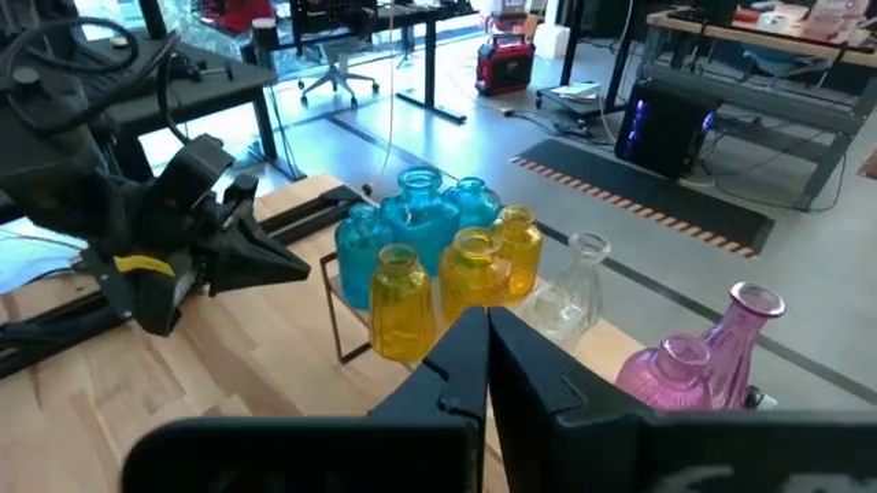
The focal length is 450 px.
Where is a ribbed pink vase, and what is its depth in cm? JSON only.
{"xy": [662, 371], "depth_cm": 29.6}
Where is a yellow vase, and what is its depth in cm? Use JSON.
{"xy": [403, 315], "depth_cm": 39.9}
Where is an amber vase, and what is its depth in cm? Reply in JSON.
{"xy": [518, 233], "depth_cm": 45.6}
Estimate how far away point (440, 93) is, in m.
3.897
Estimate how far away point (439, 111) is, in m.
3.510
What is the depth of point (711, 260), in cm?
215.5
